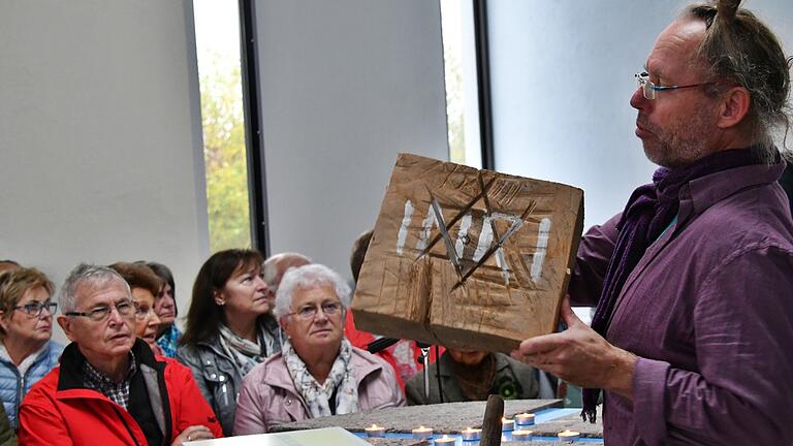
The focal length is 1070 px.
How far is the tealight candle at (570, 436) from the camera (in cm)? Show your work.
Edges: (557, 434), (580, 437)
Physical span ≈ 5.7 cm
Span in pixels = sqrt((580 - 557)^2 + (437 - 434)^2) = 23 px
Distance = focal length * physical span / span in pixels = 1070 * 5.7 / 23 = 265.2 cm
